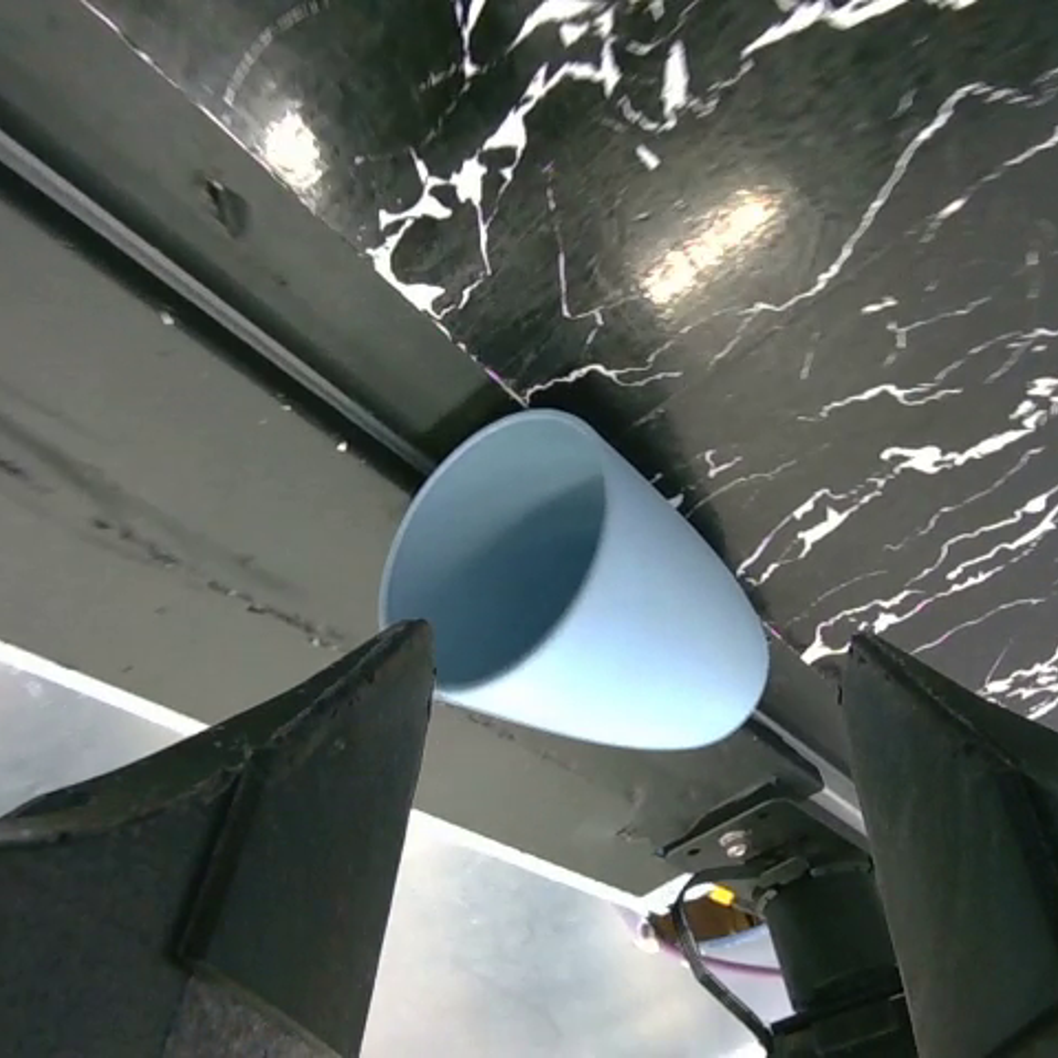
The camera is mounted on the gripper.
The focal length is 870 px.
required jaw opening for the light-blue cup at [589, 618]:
7.1 centimeters
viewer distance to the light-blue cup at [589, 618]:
19.5 centimeters
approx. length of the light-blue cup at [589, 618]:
10.9 centimeters
